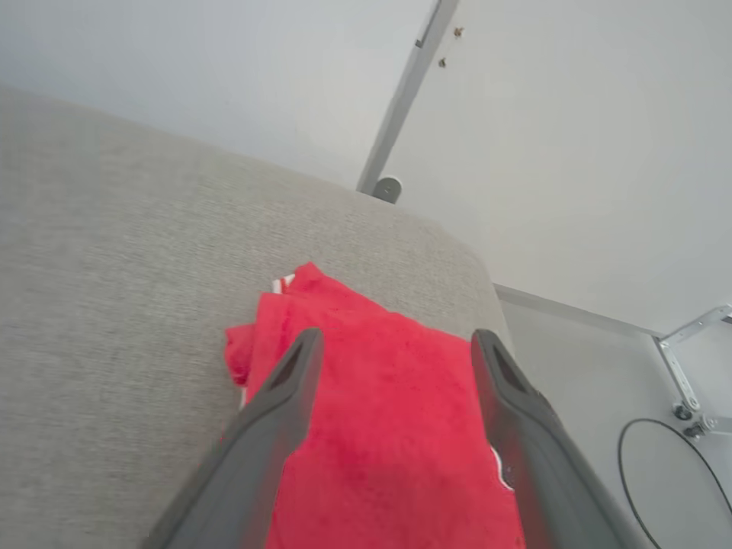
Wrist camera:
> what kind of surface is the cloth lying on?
a grey, fabric-like tabletop
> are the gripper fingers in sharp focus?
no, they're a bit blurry
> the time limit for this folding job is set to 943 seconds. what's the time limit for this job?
the time limit is 943 seconds.
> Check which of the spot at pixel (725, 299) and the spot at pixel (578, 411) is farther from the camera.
spot at pixel (725, 299)
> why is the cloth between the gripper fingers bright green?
it's not green, it's red
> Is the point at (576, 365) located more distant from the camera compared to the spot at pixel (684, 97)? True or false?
true
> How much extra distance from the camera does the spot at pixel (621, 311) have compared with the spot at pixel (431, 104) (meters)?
0.365
